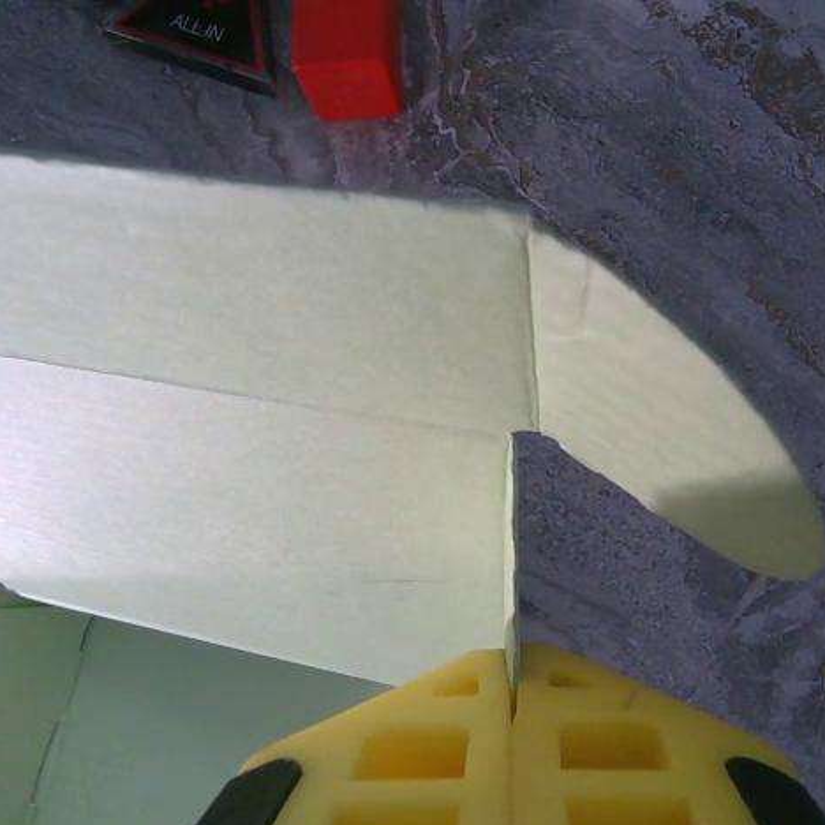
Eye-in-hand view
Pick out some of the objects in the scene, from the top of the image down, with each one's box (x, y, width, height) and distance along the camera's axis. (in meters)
red block: [293, 0, 111, 120], 0.212 m
black triangular box: [104, 0, 171, 95], 0.239 m

